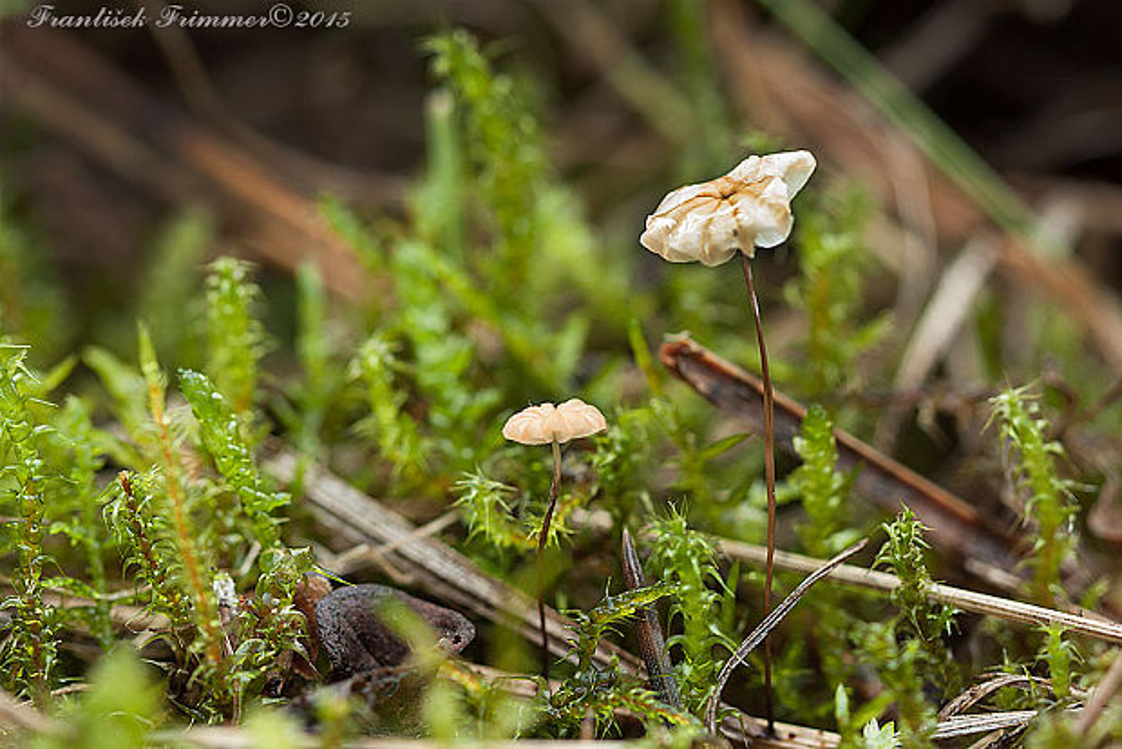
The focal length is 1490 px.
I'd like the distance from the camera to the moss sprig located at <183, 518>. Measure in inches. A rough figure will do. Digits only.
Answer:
4
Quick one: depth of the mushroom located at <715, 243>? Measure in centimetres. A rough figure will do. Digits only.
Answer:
9
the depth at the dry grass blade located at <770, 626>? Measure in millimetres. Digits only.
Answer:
96
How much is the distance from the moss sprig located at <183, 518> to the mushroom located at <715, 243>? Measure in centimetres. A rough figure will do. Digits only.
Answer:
4
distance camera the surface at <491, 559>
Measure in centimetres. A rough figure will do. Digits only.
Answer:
11
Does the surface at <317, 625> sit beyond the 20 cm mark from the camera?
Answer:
No.
